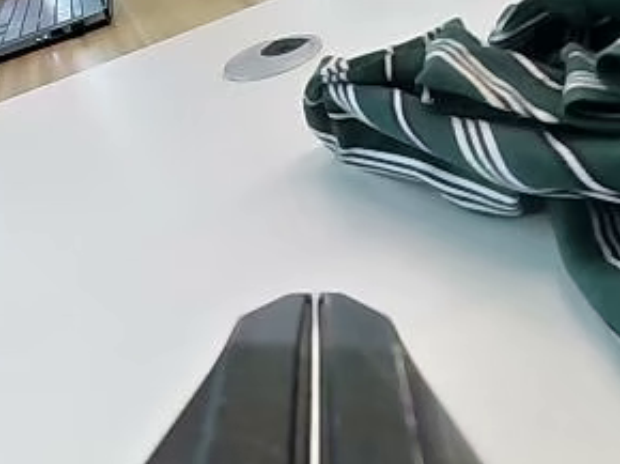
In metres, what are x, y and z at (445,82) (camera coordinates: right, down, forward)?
(0.042, -0.046, 0.202)

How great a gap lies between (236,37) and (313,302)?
1.153 feet

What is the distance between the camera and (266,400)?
0.223 ft

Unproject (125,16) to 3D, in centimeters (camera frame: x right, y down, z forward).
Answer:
(-16.6, -19.4, 58.1)

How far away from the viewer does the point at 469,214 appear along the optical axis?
0.210 metres

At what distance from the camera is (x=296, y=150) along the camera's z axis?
0.272 m

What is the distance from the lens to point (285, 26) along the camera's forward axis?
40.2 cm

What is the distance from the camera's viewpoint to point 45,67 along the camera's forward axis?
49.9 centimetres

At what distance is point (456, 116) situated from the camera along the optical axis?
0.666 ft

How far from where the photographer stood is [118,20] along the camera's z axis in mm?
571

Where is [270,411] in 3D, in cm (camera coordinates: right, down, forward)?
(-0.4, 1.9, 6.6)

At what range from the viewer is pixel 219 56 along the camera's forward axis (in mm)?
387

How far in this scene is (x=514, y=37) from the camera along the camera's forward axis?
234mm

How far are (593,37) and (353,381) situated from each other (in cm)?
19.7
